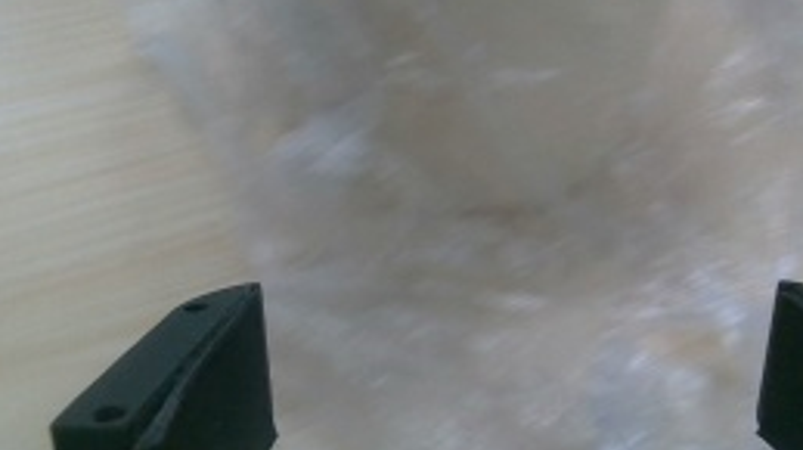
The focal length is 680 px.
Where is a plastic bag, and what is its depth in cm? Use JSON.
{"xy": [491, 85], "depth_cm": 25.5}
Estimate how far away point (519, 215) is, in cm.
21.9
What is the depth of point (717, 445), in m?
0.176
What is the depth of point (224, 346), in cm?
8.2
